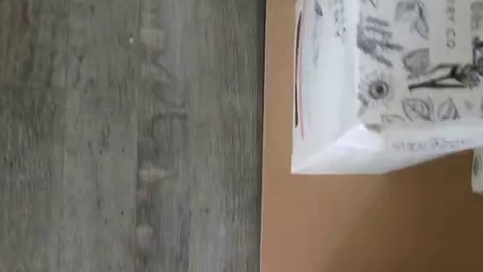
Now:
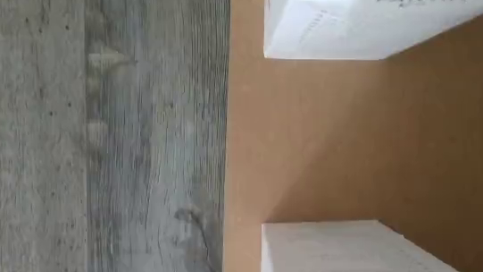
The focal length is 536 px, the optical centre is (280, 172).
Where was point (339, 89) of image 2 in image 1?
[351, 197]
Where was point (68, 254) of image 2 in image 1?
out of view
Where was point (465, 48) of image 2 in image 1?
[449, 163]
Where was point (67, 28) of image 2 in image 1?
[123, 150]
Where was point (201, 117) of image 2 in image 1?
[231, 220]
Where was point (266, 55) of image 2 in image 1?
[293, 171]
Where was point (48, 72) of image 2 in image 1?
[105, 186]
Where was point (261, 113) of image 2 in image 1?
[289, 217]
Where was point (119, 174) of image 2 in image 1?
out of view
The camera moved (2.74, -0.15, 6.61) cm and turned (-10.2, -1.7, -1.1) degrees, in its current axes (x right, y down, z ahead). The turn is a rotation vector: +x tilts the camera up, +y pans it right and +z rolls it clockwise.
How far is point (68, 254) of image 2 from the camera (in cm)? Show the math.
Match in image 1: out of view, so can't triangulate
Estimated depth ~ 35.9 cm
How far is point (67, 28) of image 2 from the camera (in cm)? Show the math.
Match in image 1: (123, 150)
Lens distortion: small
With the camera's turn undone = (123, 150) rotated by (10.2, 1.7, 1.1) degrees = (138, 50)
Shift in x = 138 - 67 = 71 px
Pixels from centre = 138 - 280 = -142 px
Depth = (focal length * move right - pixels from centre * move ahead) / shift = (536 * 2.74 - (-142) * 6.61) / 71 = (1468.64 - (-938.62)) / 71 = 2407.26 / 71 = 33.9 cm
